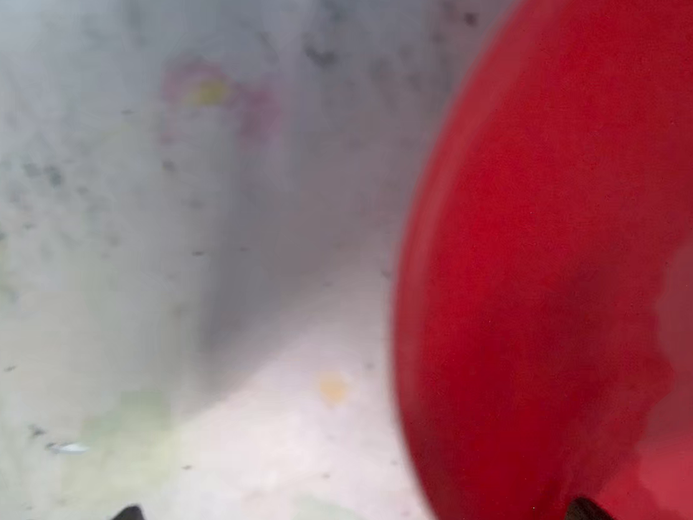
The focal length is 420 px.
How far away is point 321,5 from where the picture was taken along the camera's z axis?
0.088 meters

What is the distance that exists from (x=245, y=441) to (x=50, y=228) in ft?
0.235

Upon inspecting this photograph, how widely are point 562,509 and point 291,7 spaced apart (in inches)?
5.02

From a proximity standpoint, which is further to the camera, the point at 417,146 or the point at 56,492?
the point at 56,492

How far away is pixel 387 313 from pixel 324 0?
0.211 feet

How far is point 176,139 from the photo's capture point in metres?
0.097

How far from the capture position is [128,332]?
11.0cm

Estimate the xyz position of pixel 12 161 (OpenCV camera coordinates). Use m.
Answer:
(-0.080, -0.022, 0.102)

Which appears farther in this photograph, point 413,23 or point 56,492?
point 56,492

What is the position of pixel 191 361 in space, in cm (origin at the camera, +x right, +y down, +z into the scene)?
(-4.1, 2.5, 11.0)

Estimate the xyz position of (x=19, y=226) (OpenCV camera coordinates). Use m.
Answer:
(-0.082, -0.008, 0.106)

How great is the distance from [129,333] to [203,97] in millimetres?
60

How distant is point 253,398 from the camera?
0.364 feet

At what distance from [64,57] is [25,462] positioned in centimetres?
10.9

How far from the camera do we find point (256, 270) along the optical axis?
0.102 metres

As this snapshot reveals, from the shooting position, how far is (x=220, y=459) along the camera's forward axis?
0.117 meters

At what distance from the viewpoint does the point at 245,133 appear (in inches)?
3.74

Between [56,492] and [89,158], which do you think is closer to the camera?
[89,158]

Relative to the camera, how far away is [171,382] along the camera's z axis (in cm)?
11.2

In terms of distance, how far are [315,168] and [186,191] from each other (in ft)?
0.102

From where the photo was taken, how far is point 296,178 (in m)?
0.096
